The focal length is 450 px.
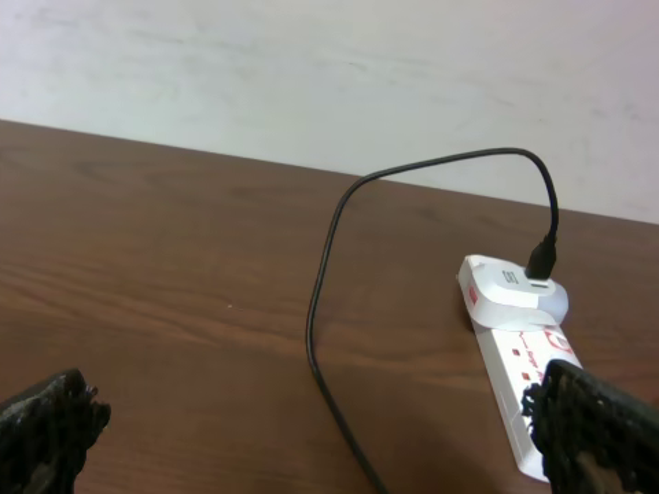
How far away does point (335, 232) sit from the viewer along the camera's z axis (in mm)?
472

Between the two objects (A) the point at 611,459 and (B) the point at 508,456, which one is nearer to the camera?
(A) the point at 611,459

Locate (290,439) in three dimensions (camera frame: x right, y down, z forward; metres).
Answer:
(-0.023, 0.114, 0.263)

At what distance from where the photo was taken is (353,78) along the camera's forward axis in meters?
0.554

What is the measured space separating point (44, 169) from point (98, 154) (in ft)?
0.231

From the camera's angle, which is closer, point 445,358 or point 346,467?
point 346,467

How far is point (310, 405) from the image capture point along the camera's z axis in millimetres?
284

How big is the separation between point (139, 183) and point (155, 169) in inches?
1.76

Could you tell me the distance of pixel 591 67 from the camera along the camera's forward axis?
53.5cm

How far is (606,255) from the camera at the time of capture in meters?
0.515

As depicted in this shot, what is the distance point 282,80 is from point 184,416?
1.415 feet

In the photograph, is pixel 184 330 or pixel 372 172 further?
pixel 372 172

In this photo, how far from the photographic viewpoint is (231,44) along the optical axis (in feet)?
1.773

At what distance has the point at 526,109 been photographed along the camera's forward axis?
563 mm

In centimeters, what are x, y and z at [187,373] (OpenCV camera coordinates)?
(-9.4, 8.4, 29.0)

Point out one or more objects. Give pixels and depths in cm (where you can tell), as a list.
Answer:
- socket [522,371]: 31.1 cm
- cable [310,324]
- pale wall [283,69]: 55.2 cm
- white adapter [508,286]: 34.1 cm

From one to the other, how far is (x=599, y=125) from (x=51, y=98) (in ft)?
2.332

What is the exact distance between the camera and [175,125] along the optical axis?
0.595 m
